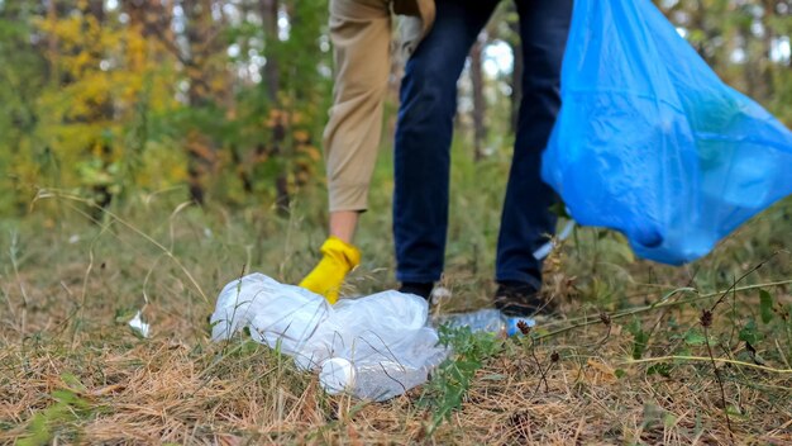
<question>distance from camera to the clear plastic bottle seen at <375, 376> (meters)? Number only.</question>
<answer>1.91</answer>
<question>Can you tell if the thin twig seen at <717, 378> is closer to the camera than the dark shoe seen at <521, 302>?</question>
<answer>Yes</answer>
<question>Of the white plastic wrapper and the yellow rubber glove, which lies nearer to the camera?</question>
<answer>white plastic wrapper</answer>
<question>What's the straight distance from the dark shoe seen at <521, 302> over to the yellow rubber glove seen at <332, 269> (meters)? Number only.</question>
<answer>0.42</answer>
<question>depth of the spot at <578, 167>
In meters, please. Number only.</question>
<answer>2.24</answer>
<question>How do the spot at <787, 151> and the spot at <533, 228> compare, which is closer to the camera?</question>
<answer>spot at <787, 151></answer>
<question>Work out how far the thin twig seen at <717, 378> is from the white plastic wrapper seen at <335, 335>. In meters, please. Number only.</question>
<answer>0.67</answer>
